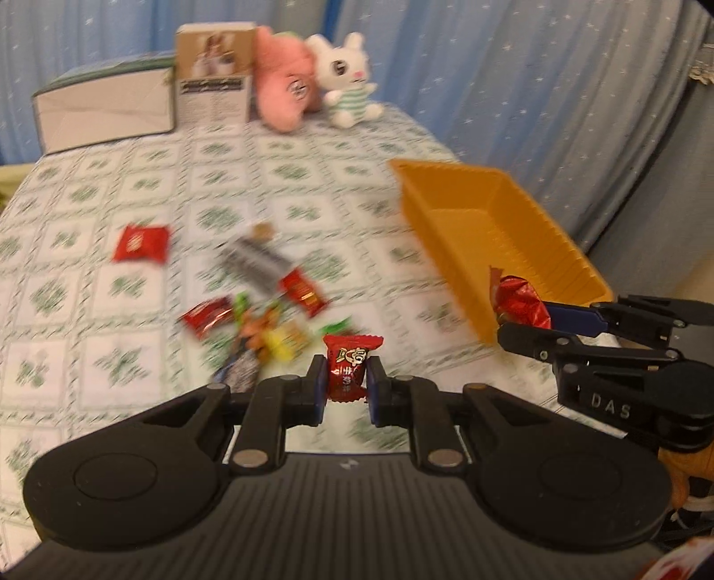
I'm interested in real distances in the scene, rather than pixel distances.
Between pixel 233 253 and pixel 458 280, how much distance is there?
22.0 centimetres

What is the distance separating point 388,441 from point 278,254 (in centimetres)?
19.5

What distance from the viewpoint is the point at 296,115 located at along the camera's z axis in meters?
0.514

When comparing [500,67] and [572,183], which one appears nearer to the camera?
[500,67]

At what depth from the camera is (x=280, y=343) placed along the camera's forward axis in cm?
25.2

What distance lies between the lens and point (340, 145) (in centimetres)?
53.0

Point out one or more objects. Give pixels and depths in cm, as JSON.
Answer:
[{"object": "small red candy", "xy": [350, 367], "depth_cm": 13.9}]

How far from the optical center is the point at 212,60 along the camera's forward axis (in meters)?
0.428

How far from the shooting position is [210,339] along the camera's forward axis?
262 mm

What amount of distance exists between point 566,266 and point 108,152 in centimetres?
70.6

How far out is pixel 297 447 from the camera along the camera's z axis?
0.220m

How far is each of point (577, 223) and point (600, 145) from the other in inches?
13.39

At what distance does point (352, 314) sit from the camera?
31.0 cm

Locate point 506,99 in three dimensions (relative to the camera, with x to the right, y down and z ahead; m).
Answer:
(0.457, -0.531, 0.784)

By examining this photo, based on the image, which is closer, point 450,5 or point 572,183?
point 450,5

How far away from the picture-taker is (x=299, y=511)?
1.82 inches

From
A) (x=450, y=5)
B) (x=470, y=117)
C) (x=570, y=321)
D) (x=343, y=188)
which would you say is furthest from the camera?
(x=470, y=117)

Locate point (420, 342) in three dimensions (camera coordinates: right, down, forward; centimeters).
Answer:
(6.7, 5.6, 30.3)
